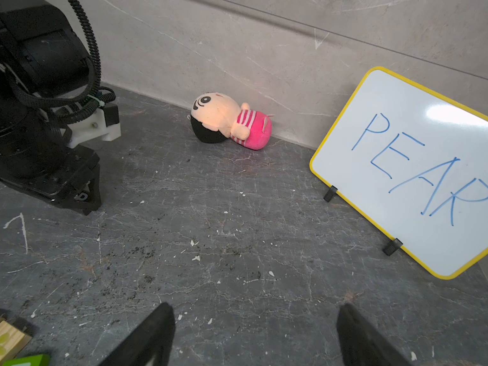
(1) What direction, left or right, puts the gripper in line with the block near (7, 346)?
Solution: Left.
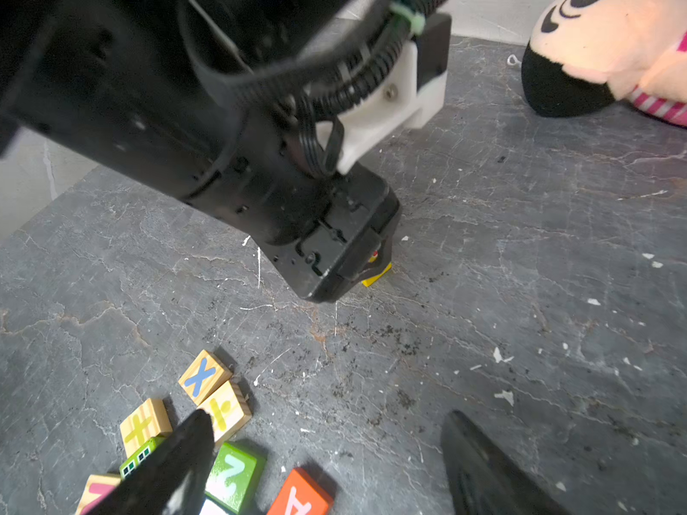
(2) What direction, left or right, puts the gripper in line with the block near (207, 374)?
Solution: Left.
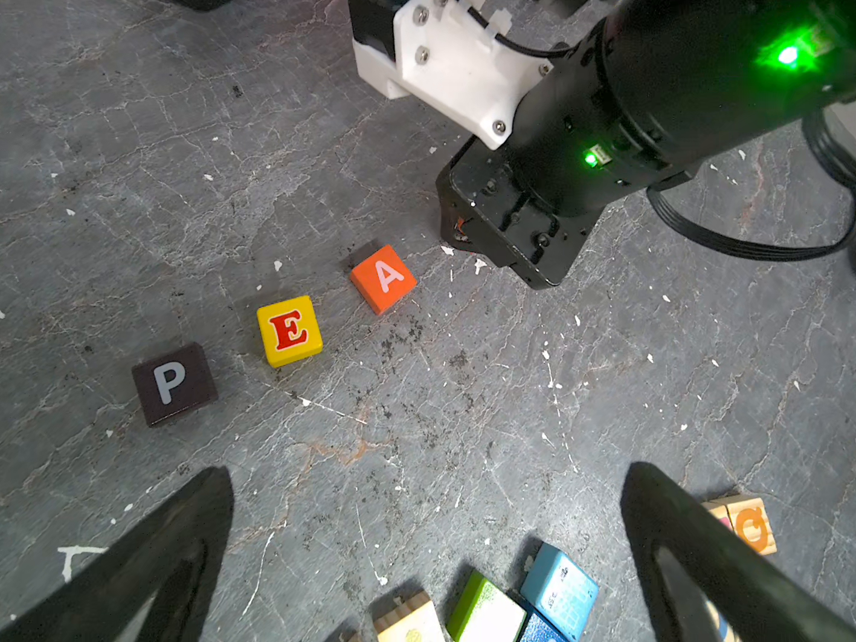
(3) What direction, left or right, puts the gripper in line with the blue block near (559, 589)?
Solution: Right.
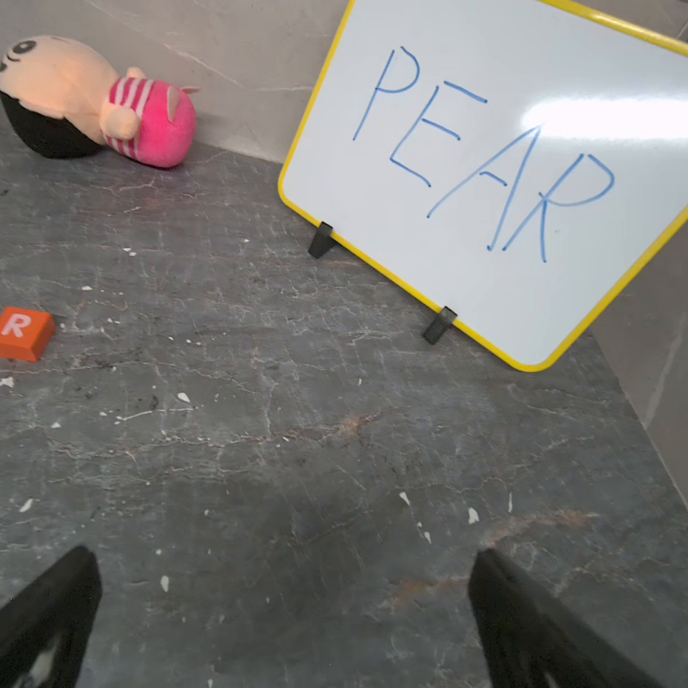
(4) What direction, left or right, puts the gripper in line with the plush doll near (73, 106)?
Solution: Left.
